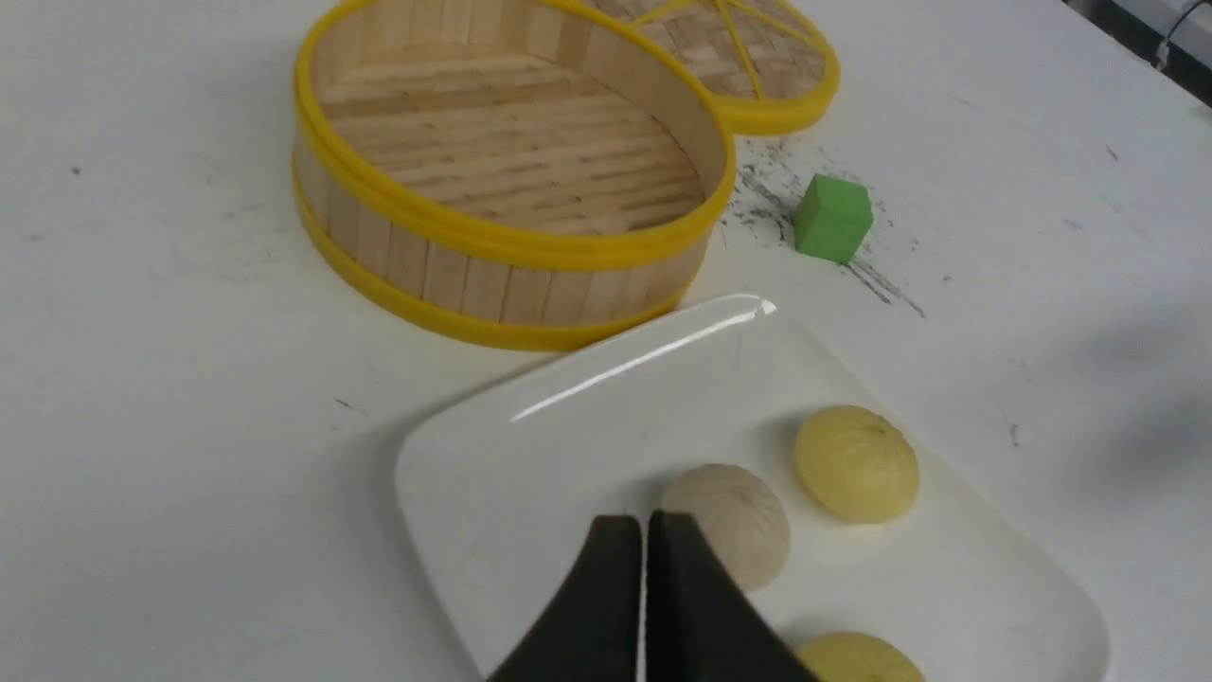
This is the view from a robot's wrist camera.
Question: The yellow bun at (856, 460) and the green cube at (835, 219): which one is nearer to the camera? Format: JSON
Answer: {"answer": "yellow bun"}

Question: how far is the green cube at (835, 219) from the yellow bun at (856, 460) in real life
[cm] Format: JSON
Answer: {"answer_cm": 19}

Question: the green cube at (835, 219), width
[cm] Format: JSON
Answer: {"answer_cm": 4}

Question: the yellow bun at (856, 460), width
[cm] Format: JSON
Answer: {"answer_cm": 5}

